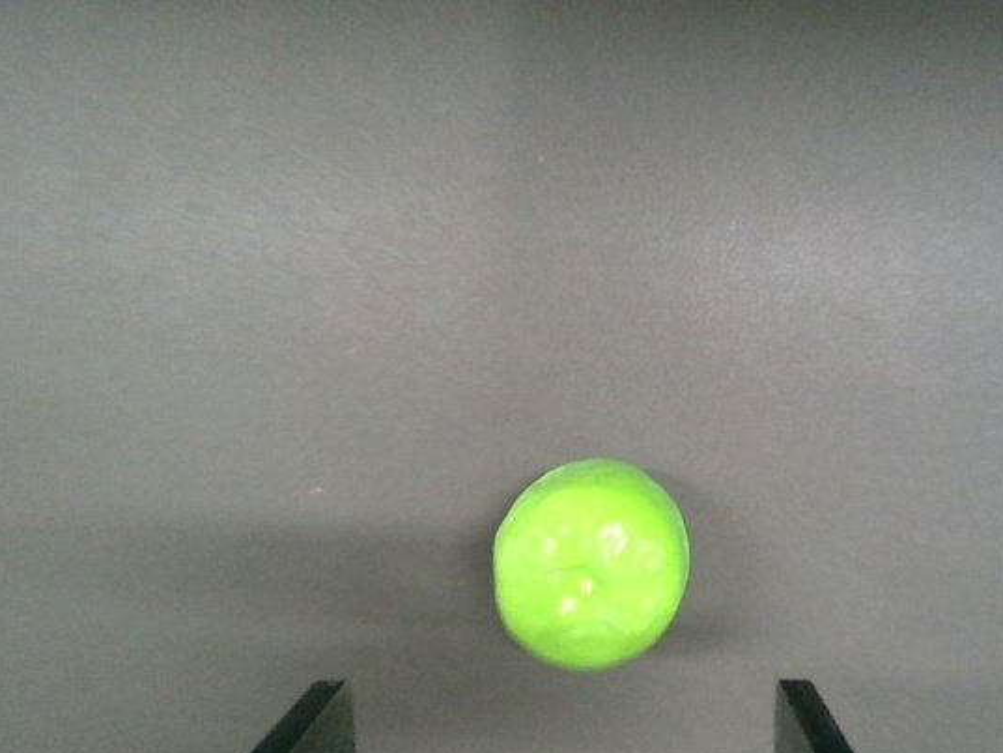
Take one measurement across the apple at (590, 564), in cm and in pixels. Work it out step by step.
Real size ~ 7.1 cm
Edge pixels: (494, 564), (690, 564)
Apparent size = 690 - 494 = 196 px
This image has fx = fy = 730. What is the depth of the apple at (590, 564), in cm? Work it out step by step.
Depth = focal length * real size / apparent size = 730 * 7.1 / 196 = 26.4 cm
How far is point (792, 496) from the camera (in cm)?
31.3
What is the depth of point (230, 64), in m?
0.30
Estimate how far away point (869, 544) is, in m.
0.31
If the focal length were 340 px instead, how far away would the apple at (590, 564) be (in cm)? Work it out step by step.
Depth = focal length * real size / apparent size = 340 * 7.1 / 196 = 12.3 cm
